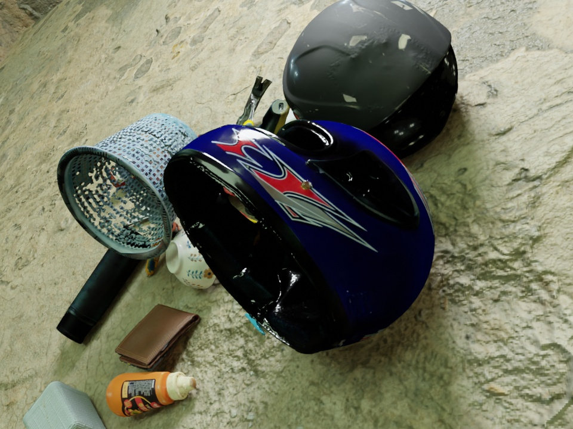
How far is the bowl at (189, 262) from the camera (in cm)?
93.1
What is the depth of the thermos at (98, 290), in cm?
110.1
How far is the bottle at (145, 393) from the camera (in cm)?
84.6
